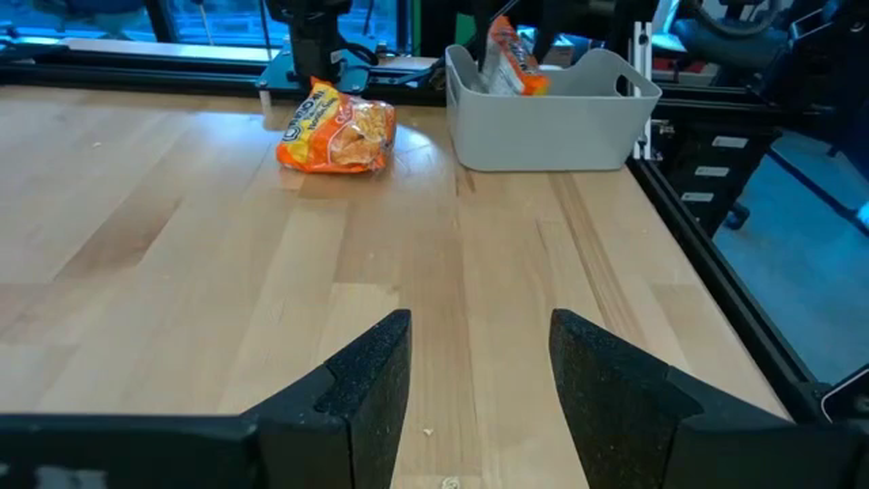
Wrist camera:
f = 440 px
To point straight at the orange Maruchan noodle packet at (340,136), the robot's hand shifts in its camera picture up.
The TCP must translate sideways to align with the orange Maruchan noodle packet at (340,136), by 10.1 centimeters left.
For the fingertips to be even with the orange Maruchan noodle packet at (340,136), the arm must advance 31.5 centimeters.
